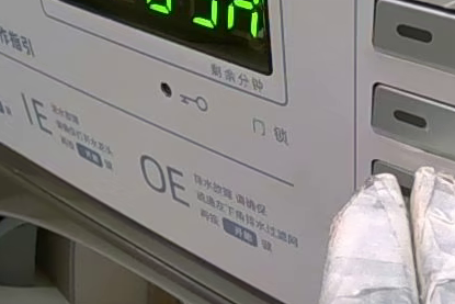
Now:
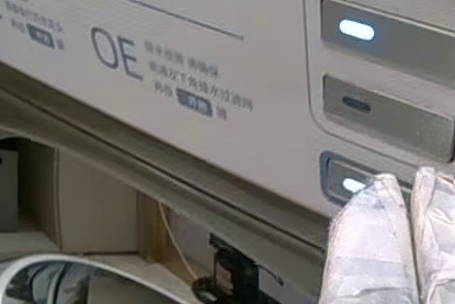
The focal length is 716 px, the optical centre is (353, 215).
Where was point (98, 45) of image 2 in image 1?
[146, 171]
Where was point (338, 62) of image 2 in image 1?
hidden
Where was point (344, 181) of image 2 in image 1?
out of view
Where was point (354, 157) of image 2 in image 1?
hidden
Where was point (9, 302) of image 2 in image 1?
out of view
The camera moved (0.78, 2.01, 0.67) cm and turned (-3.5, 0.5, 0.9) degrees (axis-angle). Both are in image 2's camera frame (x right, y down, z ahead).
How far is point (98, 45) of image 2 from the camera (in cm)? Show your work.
Same point in image 1: (146, 171)
Lens distortion: small
Without the rotation = (146, 171) rotated by (3.5, -0.5, -0.9) degrees = (137, 130)
Shift in y = 130 - 45 = 85 px
Pixels from centre = 130 - 215 = -85 px
Depth = (focal length × move down - pixels from centre × move ahead) / shift = (716 × 2.01 - (-85) × 0.67) / 85 = (1439.16 - (-56.95)) / 85 = 1496.11 / 85 = 17.6 cm
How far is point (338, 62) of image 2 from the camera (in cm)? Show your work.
Same point in image 1: hidden, so can't triangulate
Depth by eye ≈ 13.2 cm
